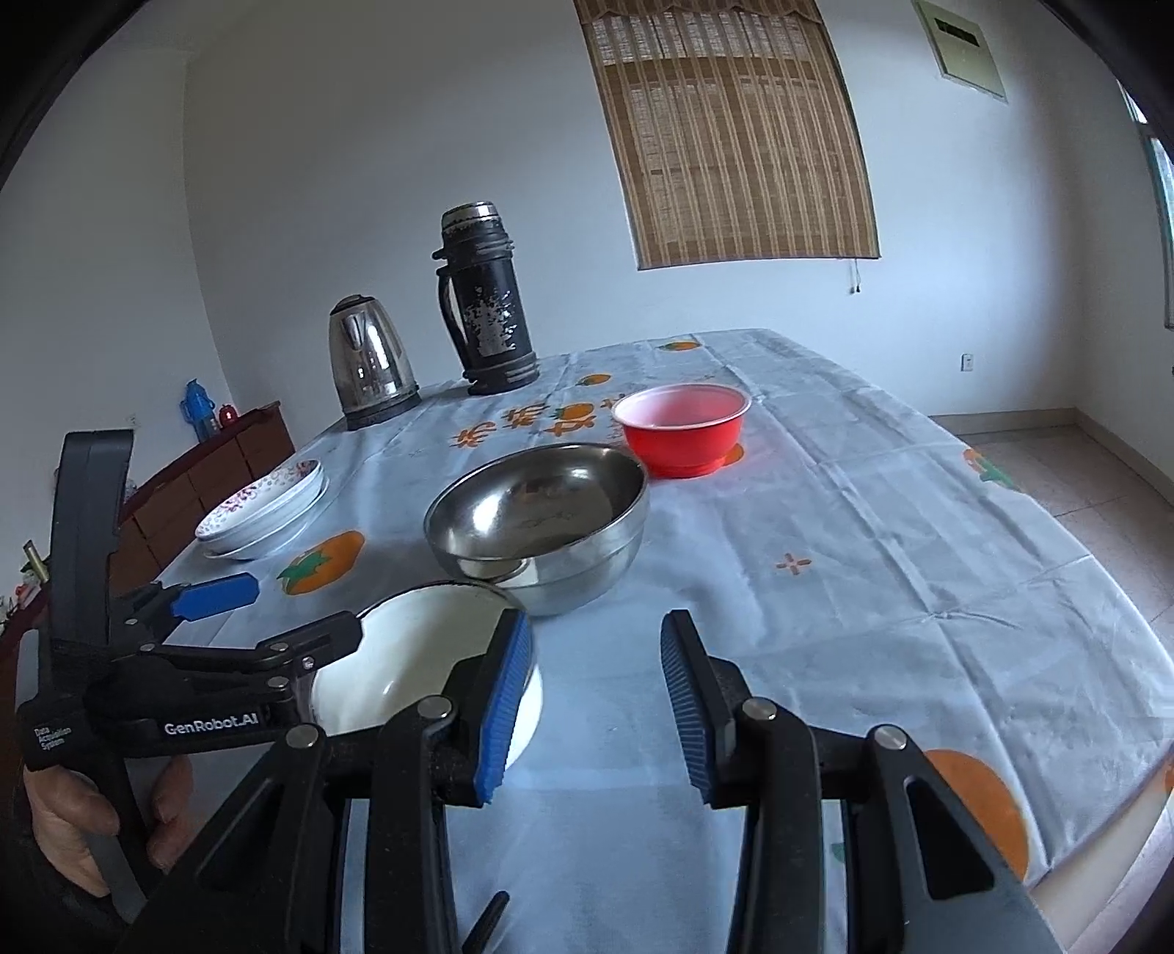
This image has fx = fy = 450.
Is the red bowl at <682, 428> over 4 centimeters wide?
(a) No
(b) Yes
b
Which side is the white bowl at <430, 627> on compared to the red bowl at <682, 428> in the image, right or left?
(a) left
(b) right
a
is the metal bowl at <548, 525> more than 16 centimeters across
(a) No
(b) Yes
a
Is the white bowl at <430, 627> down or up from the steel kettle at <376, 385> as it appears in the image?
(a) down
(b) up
a
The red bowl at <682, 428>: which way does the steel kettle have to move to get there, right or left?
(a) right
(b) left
a
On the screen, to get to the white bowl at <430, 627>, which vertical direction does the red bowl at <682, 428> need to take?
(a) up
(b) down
b
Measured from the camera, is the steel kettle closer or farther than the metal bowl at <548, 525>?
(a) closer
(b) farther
b
